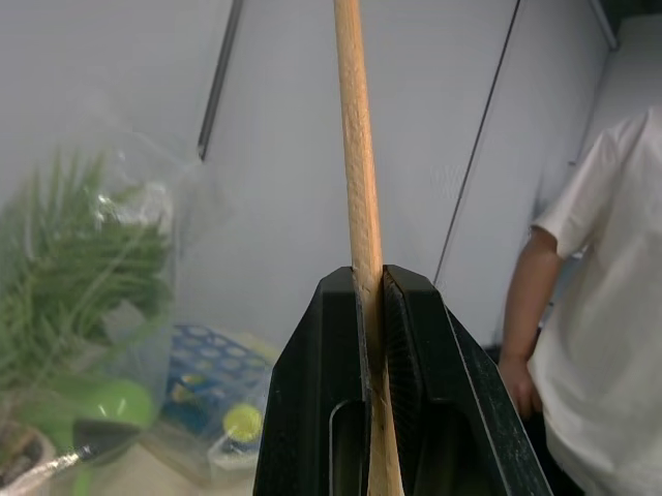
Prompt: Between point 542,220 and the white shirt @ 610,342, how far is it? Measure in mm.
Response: 245 mm

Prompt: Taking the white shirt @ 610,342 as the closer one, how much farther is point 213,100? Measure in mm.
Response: 148 mm

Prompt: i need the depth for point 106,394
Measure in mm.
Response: 328 mm

